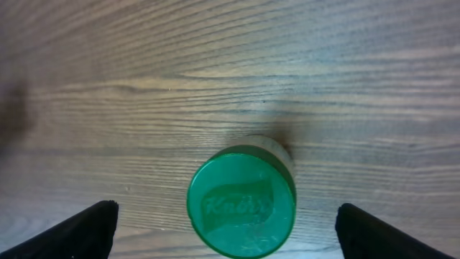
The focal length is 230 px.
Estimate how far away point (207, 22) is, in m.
0.218
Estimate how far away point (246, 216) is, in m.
0.132
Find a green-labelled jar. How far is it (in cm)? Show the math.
Location: (241, 189)
Endpoints: (187, 196), (295, 196)
Span in pixels = 295 − 187 = 108 px
Real span ≈ 6.2 cm
Depth = focal length × real span / span in pixels = 230 × 6.2 / 108 = 13.2 cm
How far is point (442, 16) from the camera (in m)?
0.172
